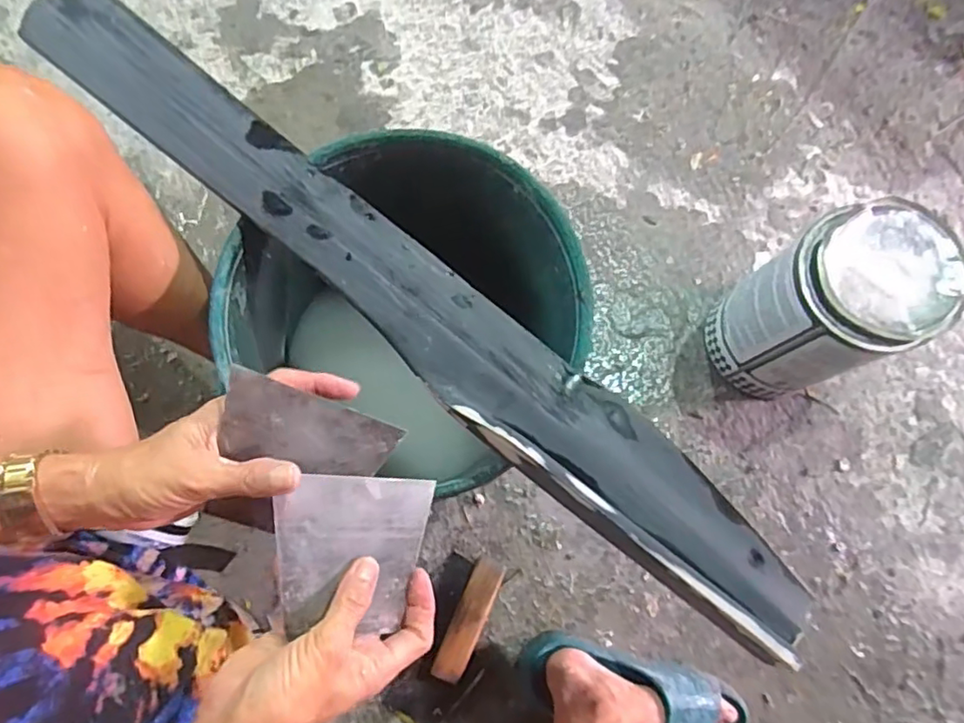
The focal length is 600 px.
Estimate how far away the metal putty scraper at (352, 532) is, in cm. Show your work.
Edges: (361, 476), (361, 634)
Physical size ≈ 9.8 cm
Apparent size = 634 - 476 = 158 px
Depth = focal length · physical size / apparent size = 600 · 9.8 / 158 = 37.2 cm
